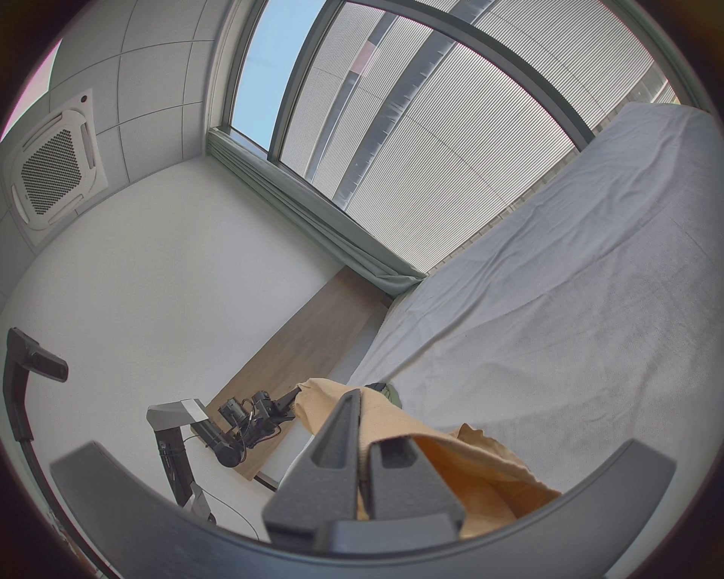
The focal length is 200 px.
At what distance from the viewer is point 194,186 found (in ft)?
4.226

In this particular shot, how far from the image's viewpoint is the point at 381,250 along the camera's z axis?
133.1 centimetres

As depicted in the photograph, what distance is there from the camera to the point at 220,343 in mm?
922

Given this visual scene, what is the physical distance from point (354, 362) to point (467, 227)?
1081 mm

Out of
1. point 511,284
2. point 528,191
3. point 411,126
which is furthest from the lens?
point 411,126

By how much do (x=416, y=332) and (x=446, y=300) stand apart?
0.619 feet

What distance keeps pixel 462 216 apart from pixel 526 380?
1032mm

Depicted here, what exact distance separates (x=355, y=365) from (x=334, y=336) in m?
0.229

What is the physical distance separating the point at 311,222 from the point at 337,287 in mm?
520

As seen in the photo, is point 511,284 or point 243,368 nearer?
point 511,284

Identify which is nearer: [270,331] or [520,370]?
[520,370]

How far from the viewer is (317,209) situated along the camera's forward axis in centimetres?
133.7

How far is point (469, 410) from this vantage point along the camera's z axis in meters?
0.321

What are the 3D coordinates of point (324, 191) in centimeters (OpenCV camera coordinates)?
(-27.9, -76.4, 141.7)

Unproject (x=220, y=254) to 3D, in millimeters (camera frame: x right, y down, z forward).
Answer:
(-964, -242, 1157)

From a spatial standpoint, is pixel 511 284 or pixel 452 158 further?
pixel 452 158

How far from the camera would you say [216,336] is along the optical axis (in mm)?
930

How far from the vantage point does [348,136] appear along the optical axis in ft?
3.564

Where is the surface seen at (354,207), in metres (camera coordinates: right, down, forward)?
(-0.047, -0.603, 1.364)

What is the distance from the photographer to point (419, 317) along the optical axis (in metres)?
0.905

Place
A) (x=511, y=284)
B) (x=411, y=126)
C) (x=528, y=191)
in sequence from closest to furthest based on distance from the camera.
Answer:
(x=511, y=284), (x=528, y=191), (x=411, y=126)

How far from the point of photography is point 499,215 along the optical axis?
0.927m

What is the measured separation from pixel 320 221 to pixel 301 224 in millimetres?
176
